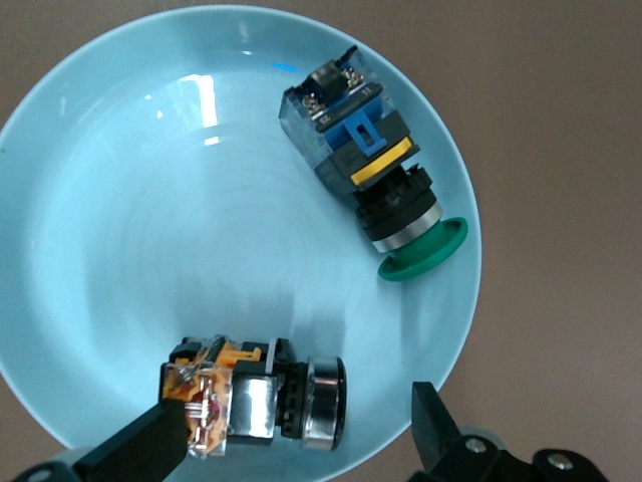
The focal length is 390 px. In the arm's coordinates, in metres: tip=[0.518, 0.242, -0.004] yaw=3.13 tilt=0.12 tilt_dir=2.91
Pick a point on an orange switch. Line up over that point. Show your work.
Orange switch: pixel (250, 396)
Where the gripper would land: (299, 392)
Offset right in the picture ≈ -0.018 m
Offset up in the picture ≈ 0.017 m
Picture right, in the arm's axes = (cos(yaw), sin(yaw)) = (cos(3.13), sin(3.13)) = (-1.000, 0.012)
Picture up, in the arm's axes = (-sin(yaw), cos(yaw)) = (-0.012, -1.000)
Move = offset right * picture right + offset up * picture up = -0.018 * (-1.000, 0.012) + 0.017 * (-0.012, -1.000) = (0.018, -0.017) m
New position = tip + move = (0.518, 0.242) + (0.018, -0.017) = (0.536, 0.225) m
Distance to move = sqrt(0.018^2 + (-0.017)^2) = 0.025 m
Lined up before moving (within 0.02 m)? 0.025 >= 0.02, so no
